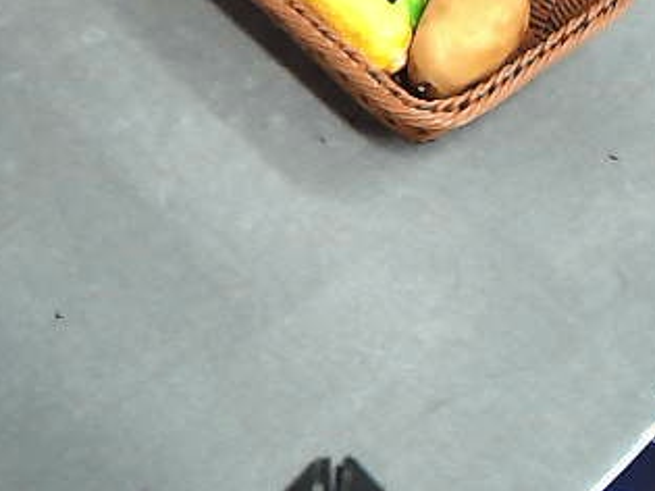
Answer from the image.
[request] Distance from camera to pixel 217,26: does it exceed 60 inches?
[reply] nope
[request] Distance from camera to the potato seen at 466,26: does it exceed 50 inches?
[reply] nope
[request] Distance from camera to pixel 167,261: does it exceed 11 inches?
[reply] yep
